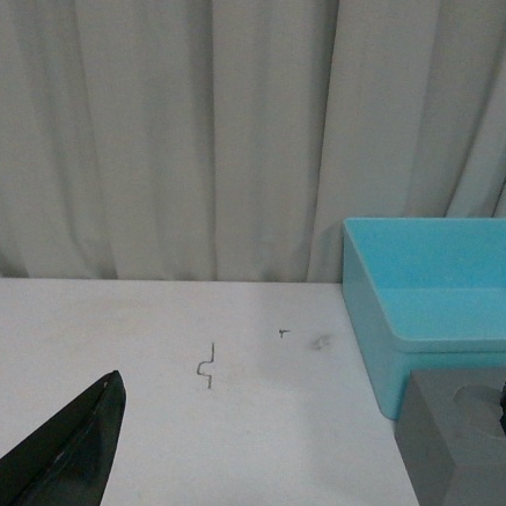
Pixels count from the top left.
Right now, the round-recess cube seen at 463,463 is 241 millimeters from the gripper tips.
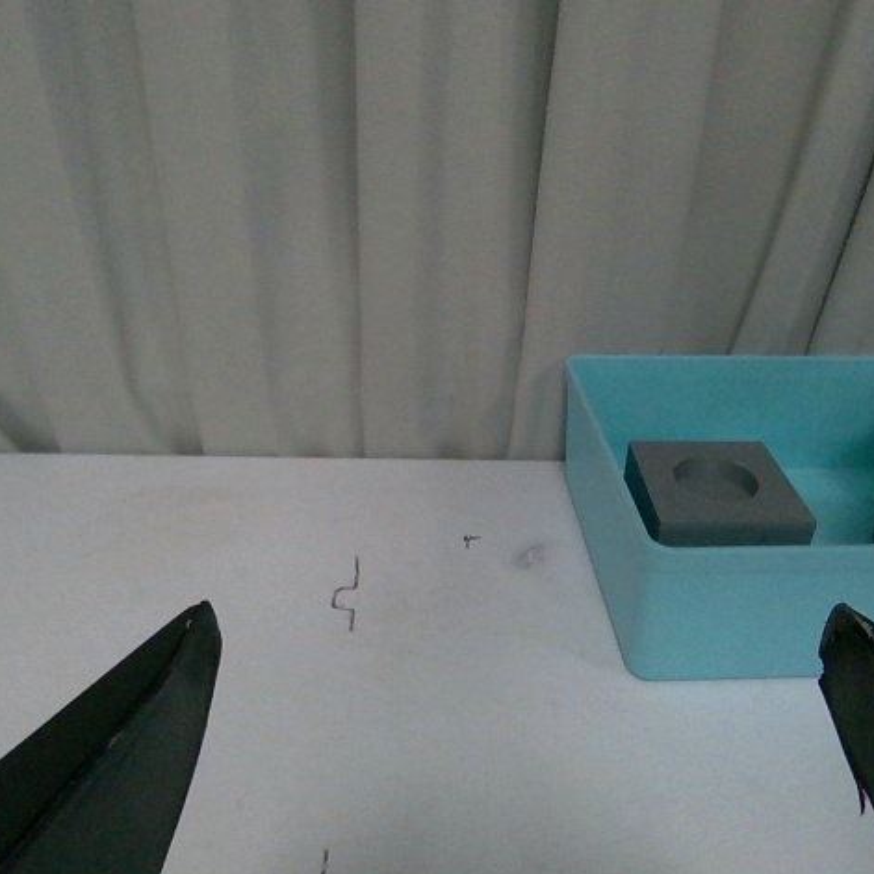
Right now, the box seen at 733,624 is 336 millimeters from the gripper tips.
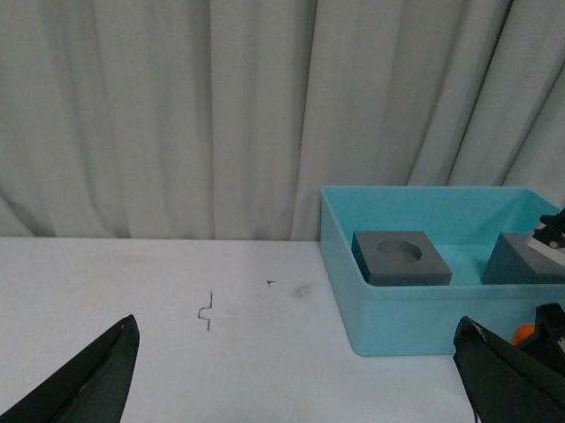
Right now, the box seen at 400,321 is 325 millimeters from the gripper tips.
